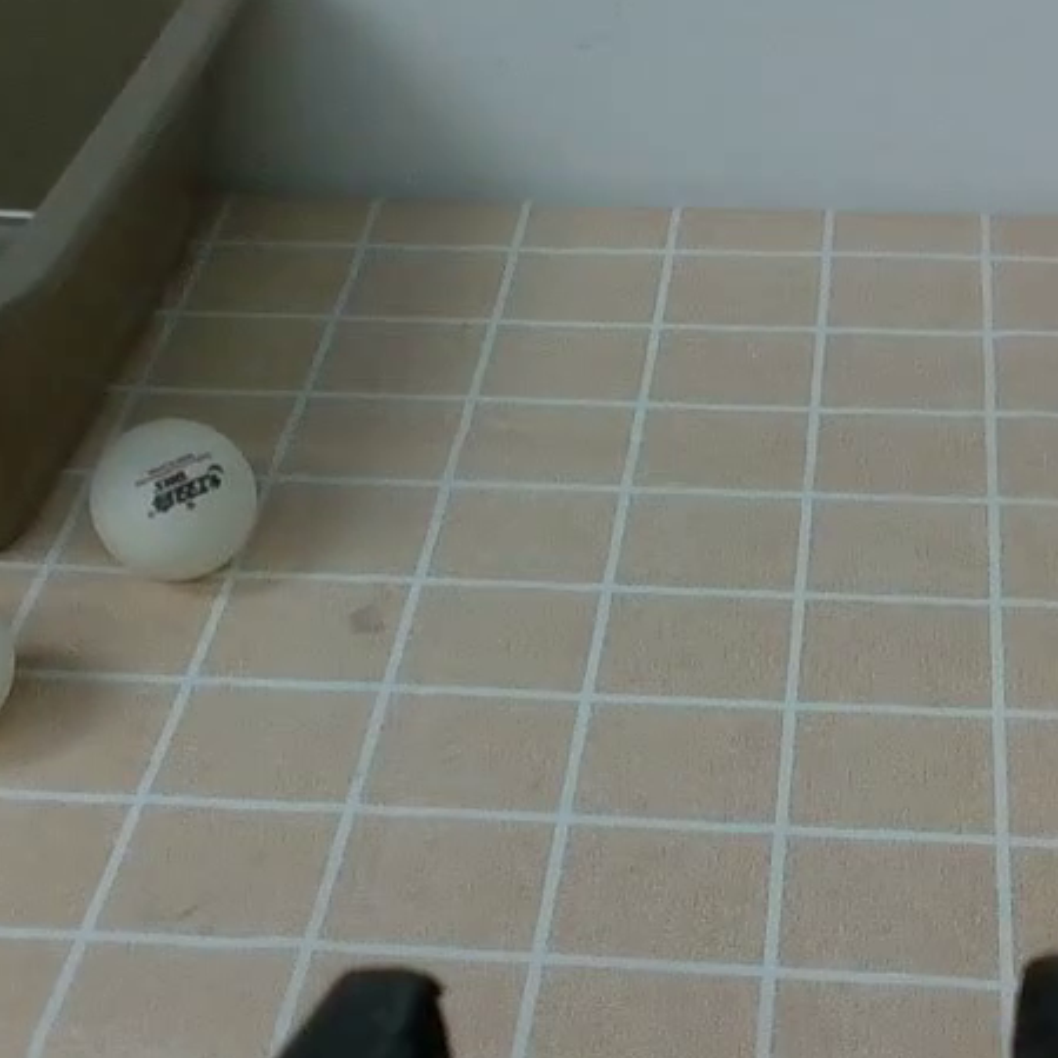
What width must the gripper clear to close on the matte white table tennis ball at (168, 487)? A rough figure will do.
4 cm.

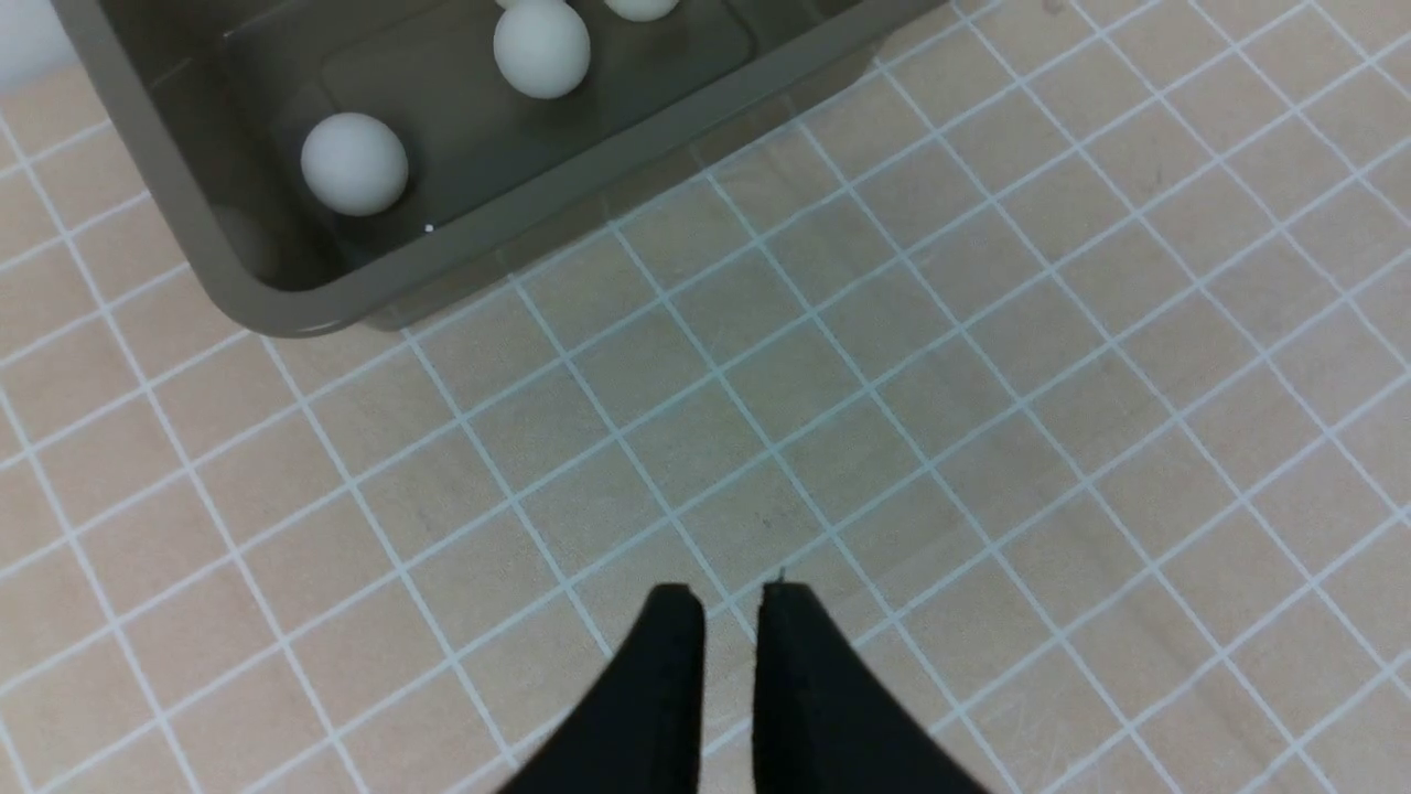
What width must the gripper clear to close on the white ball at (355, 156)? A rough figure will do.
4 cm.

